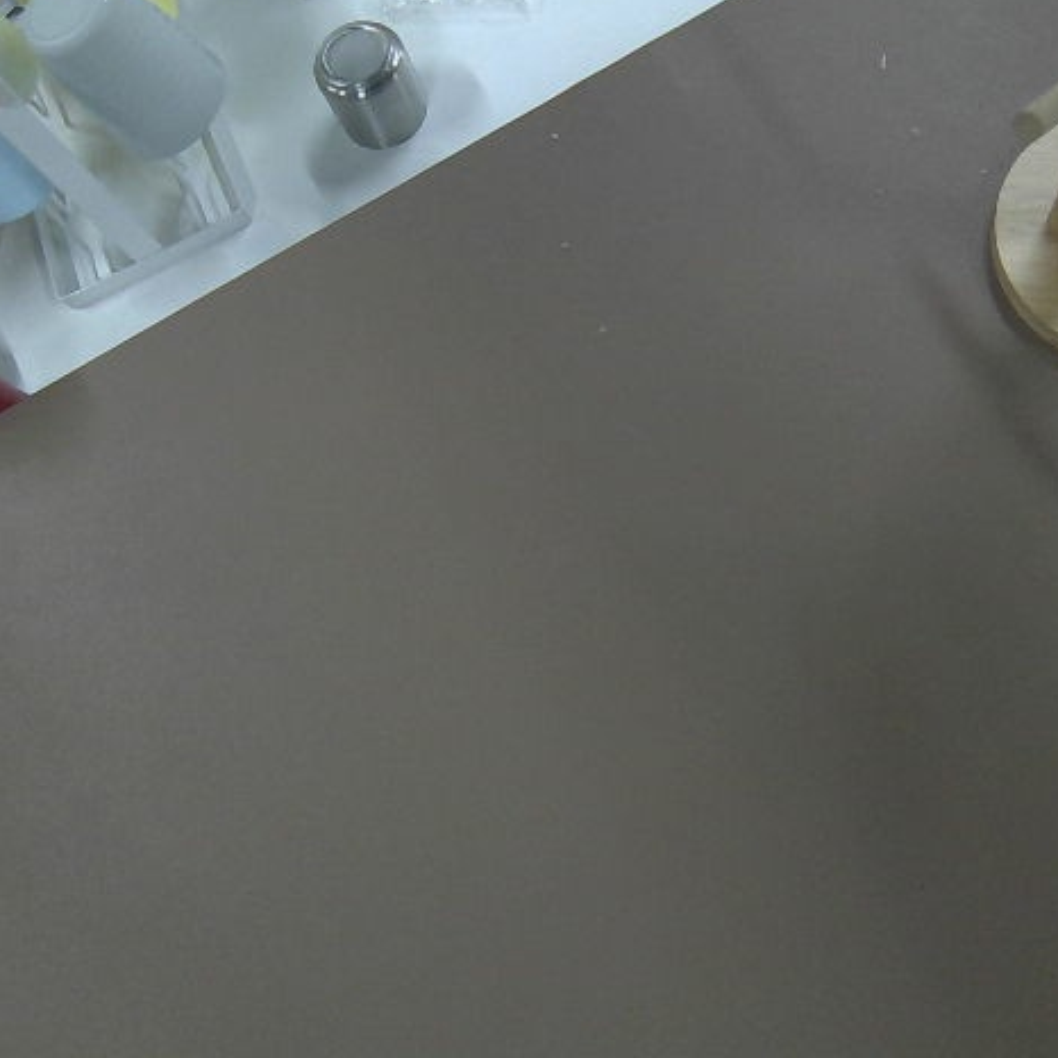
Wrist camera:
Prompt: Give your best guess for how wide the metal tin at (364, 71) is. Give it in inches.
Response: Just about 2.1 inches.

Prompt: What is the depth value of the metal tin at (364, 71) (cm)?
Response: It's roughly 62.0 centimetres from the lens.

